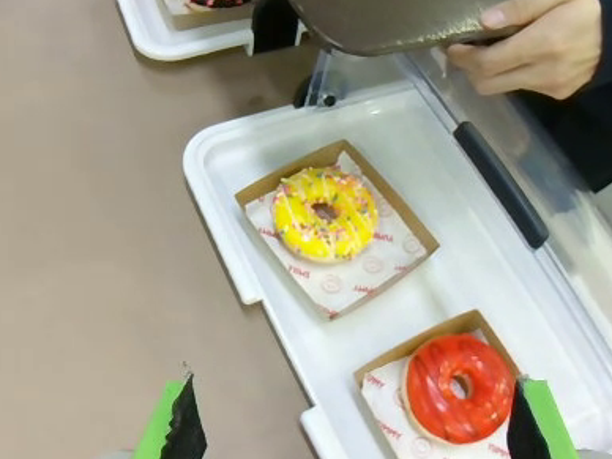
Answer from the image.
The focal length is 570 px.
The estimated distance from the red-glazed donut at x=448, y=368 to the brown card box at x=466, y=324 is 4.9 cm.
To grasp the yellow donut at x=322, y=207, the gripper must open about 9.4 cm.
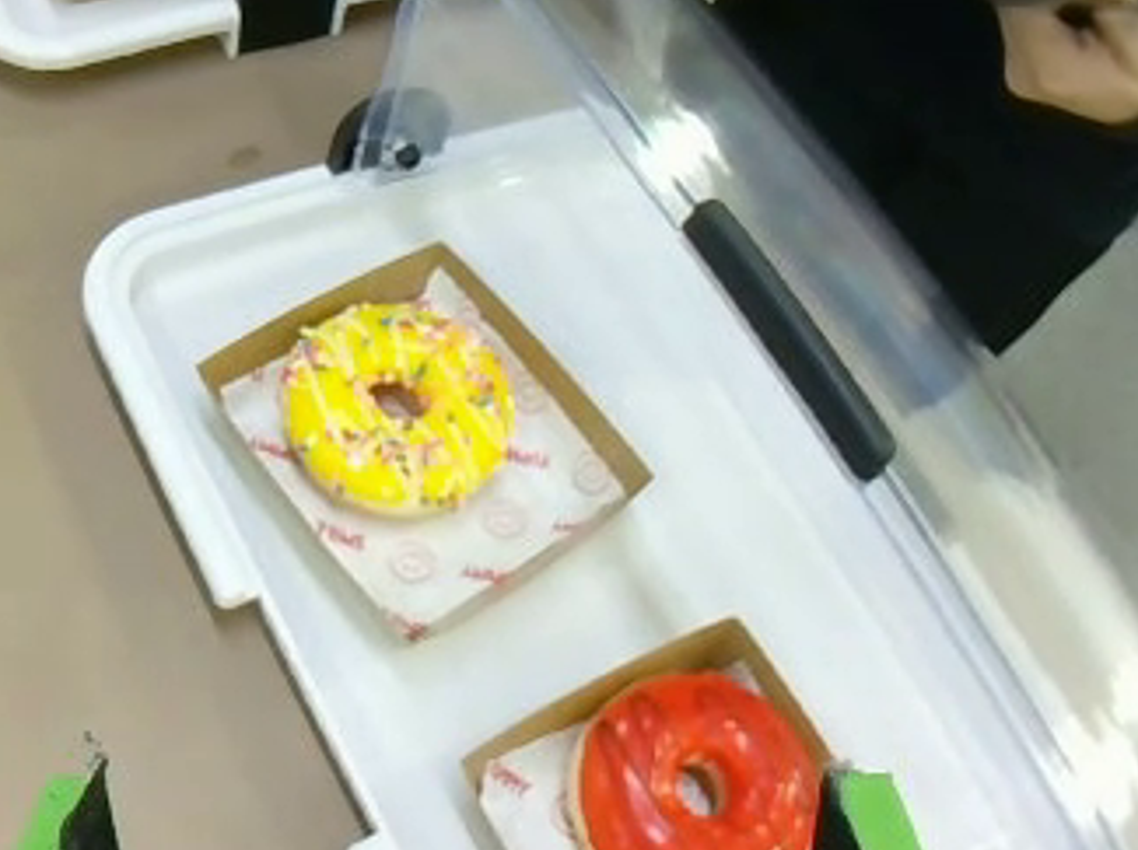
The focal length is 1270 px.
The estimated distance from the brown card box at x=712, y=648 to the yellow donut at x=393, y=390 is 16.3 cm.
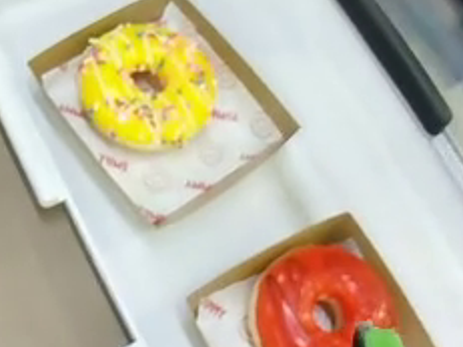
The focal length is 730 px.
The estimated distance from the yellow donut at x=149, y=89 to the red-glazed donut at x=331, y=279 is 17.4 cm.
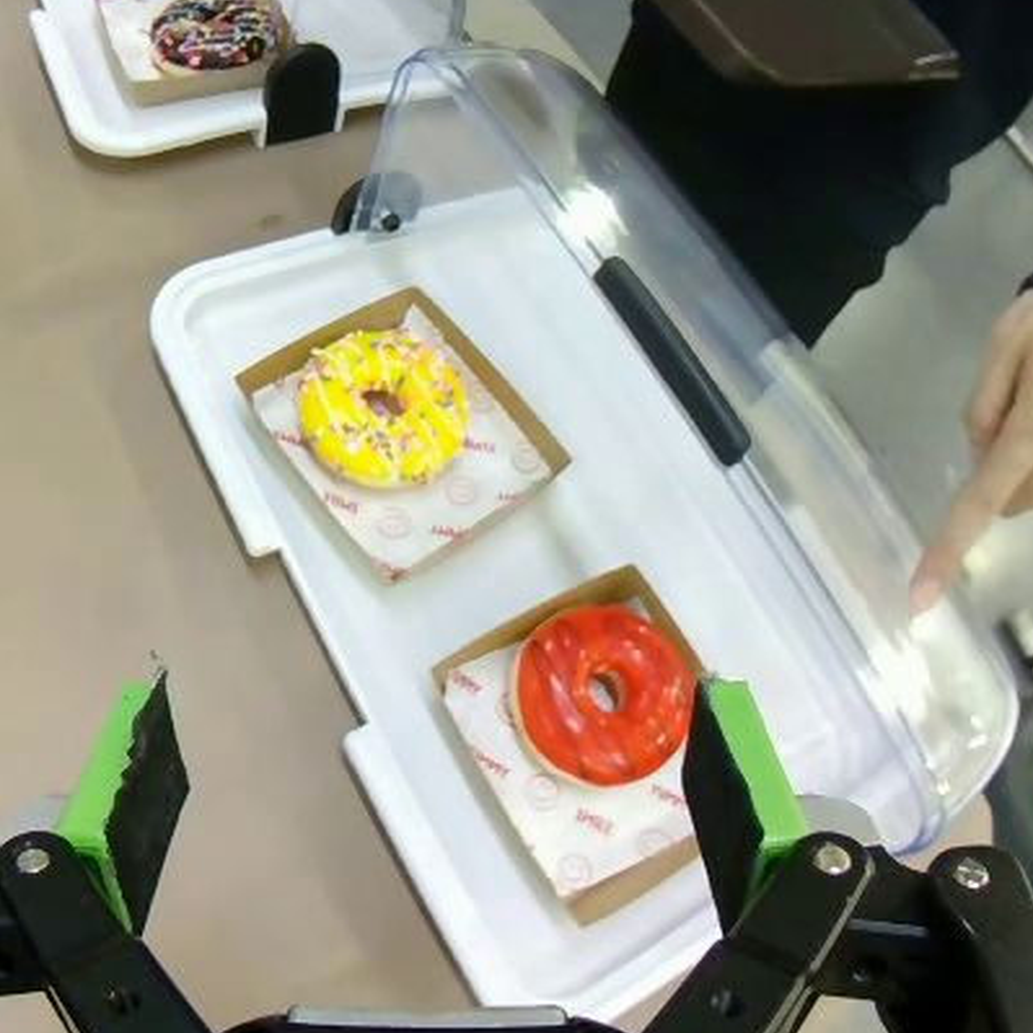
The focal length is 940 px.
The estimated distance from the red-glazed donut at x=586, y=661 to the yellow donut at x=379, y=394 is 18.0 cm.
